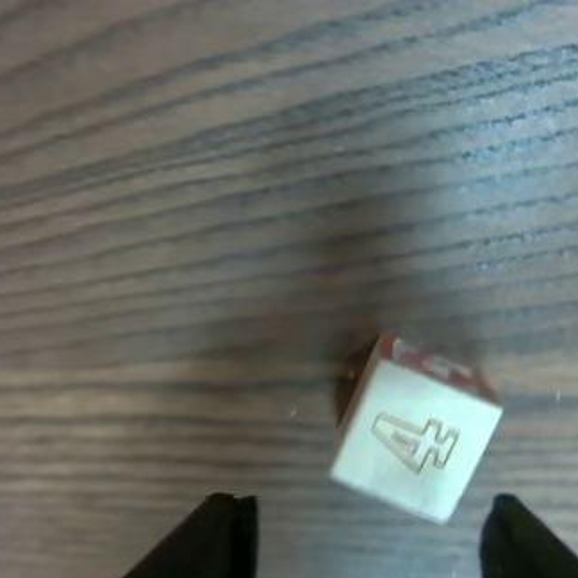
(1) Describe the move, relative to the hand, that would put the fingertips at the lettered cube at (425, 409). Roughly is fine. Reply in plain English.
Solution: The gripper-frame move from the fingertips to the lettered cube at (425, 409) is 17 millimeters to the right, 1 millimeter up and 33 millimeters forward.
